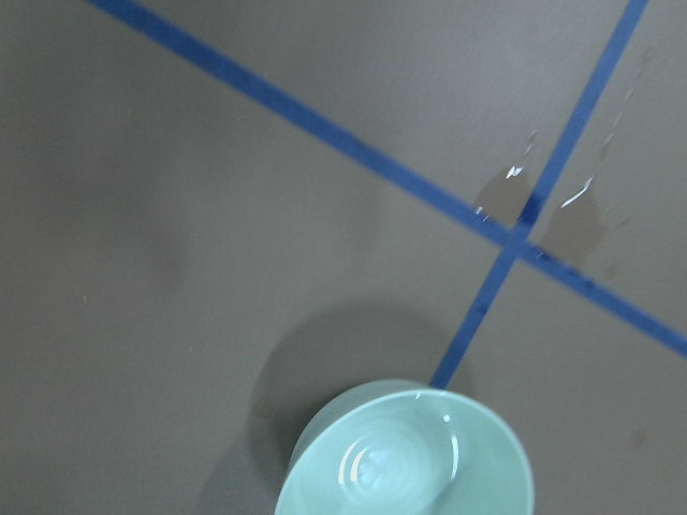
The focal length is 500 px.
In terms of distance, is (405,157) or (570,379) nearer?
(405,157)

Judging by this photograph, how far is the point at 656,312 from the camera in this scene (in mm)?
282

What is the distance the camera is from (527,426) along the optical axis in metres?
0.277

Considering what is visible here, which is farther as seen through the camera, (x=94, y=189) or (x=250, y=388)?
(x=250, y=388)

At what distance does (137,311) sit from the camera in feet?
0.755

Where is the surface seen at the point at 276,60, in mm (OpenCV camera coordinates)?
(-31, -90, 226)

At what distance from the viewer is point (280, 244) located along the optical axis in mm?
238

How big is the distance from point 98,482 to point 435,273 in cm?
19.3

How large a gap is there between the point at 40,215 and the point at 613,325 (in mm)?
295

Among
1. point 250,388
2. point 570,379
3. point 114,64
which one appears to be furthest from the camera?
point 570,379

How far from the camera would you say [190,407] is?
0.241m

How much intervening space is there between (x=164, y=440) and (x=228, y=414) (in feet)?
0.105

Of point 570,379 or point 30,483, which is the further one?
point 570,379

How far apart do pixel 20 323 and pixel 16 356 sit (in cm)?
1.6

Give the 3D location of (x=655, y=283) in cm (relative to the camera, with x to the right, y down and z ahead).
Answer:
(17.5, 1.4, 28.0)

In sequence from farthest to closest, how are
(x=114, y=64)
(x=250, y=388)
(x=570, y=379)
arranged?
(x=570, y=379)
(x=250, y=388)
(x=114, y=64)

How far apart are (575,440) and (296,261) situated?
0.191 m

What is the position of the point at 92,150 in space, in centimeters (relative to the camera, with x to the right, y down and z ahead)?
(-11.0, -4.8, 21.7)

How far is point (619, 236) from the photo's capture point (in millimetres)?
271

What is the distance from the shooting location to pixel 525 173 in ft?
0.839

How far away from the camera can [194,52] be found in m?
0.219

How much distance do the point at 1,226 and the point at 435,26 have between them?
0.708 ft

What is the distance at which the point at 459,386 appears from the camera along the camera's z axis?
26.6 centimetres
